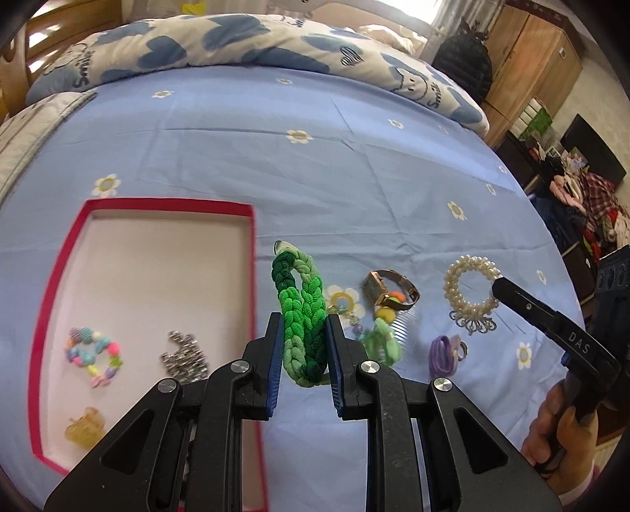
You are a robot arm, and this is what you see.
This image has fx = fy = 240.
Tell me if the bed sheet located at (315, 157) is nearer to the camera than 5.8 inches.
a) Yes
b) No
b
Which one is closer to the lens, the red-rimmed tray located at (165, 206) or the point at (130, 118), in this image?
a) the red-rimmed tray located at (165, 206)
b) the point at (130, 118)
a
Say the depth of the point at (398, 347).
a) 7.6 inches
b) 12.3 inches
a
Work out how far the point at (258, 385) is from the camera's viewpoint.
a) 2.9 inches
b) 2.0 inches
a
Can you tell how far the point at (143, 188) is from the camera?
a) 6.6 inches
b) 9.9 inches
b
